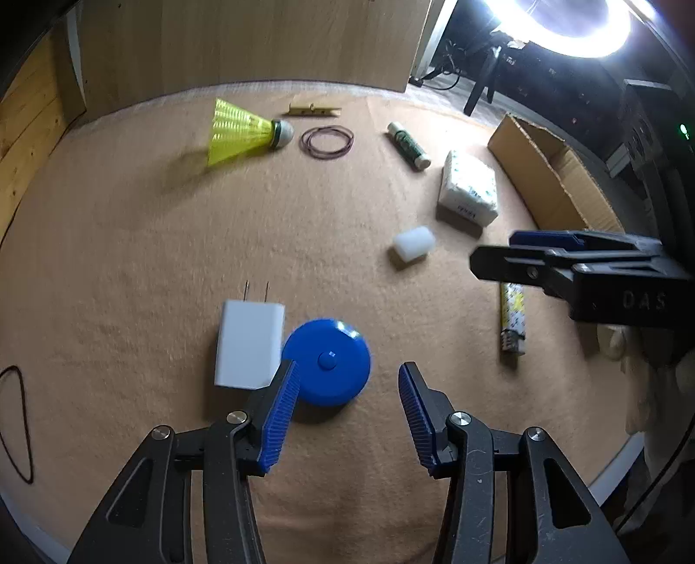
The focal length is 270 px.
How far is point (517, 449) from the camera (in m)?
0.062
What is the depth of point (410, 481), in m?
0.133
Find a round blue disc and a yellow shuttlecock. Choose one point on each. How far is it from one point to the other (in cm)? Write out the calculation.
Round blue disc: pixel (329, 353), depth ≈ 14.0 cm
Yellow shuttlecock: pixel (239, 132), depth ≈ 17.4 cm
Gap across the image ≈ 18.1 cm
Depth gap = 17.4 - 14.0 = 3.4 cm
Straight-line distance = sqrt(gap across the image^2 + depth gap^2) = sqrt(18.1^2 + 3.4^2) = 18.4 cm
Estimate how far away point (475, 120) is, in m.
0.341
